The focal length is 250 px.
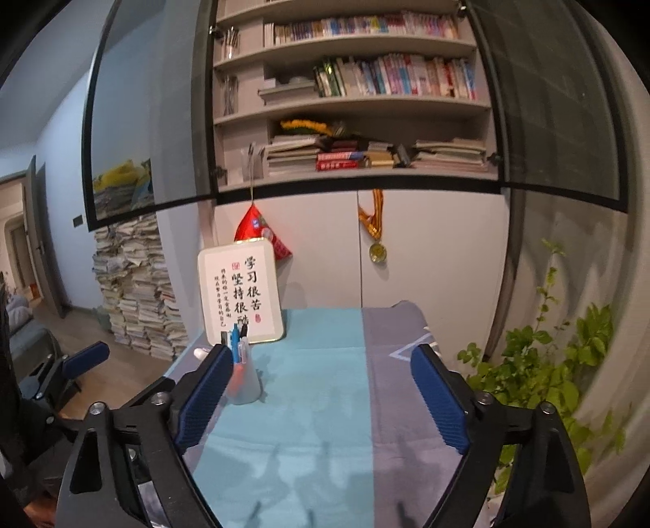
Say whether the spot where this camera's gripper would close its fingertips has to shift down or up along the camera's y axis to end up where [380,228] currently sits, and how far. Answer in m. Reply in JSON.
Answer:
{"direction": "up", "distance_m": 0.194}

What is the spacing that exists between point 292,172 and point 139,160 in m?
1.130

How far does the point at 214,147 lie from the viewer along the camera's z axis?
2.547ft

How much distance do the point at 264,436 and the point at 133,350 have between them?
5.300 ft

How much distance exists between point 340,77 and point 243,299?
0.868 m

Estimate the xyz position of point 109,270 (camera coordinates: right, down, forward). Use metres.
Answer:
(-1.294, -0.042, 1.114)

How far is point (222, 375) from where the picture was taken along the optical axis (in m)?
0.098

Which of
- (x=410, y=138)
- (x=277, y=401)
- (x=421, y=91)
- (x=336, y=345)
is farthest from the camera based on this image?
(x=410, y=138)

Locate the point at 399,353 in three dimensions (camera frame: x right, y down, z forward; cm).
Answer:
(15.9, 15.8, 48.9)

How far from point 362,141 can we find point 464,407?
99.3 cm

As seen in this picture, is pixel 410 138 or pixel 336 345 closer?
pixel 336 345

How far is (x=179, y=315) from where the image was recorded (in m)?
1.104

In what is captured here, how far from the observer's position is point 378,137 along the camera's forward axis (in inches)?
34.50

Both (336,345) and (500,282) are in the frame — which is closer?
(336,345)

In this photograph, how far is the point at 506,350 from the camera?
0.495 m

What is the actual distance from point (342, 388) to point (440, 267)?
0.573 m

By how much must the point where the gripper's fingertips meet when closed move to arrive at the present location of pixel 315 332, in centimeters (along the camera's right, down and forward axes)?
(-2.0, 9.6, 46.8)

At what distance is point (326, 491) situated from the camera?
232mm

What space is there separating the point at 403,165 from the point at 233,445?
0.957 m

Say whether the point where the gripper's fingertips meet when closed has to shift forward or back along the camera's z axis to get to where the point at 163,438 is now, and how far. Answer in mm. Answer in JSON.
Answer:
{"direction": "back", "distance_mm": 78}

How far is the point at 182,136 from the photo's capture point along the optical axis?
689 millimetres

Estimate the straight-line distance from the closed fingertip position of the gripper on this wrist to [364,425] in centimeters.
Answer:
28.9

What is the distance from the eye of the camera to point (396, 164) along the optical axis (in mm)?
828

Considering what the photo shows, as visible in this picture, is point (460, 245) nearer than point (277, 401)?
No

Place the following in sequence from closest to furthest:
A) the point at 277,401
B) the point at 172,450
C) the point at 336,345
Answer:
the point at 172,450, the point at 277,401, the point at 336,345

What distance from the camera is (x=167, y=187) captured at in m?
0.770

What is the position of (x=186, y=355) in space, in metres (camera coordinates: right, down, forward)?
(-0.327, 0.187, 0.516)
